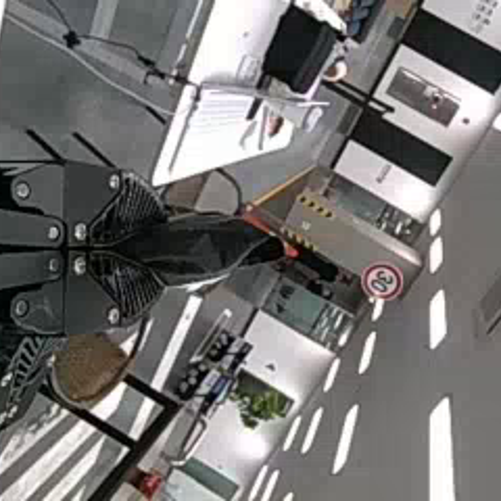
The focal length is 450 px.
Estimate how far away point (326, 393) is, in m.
9.801
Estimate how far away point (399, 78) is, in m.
8.891
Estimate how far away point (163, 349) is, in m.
5.117
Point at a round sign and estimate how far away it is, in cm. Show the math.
Pixel: (383, 276)
Opposite edges: (362, 281), (401, 281)
Span in the image = 401 - 362 = 39 px
Real span ≈ 46.0 cm
Depth = focal length * real span / span in the image = 450 * 46.0 / 39 = 530.8 cm
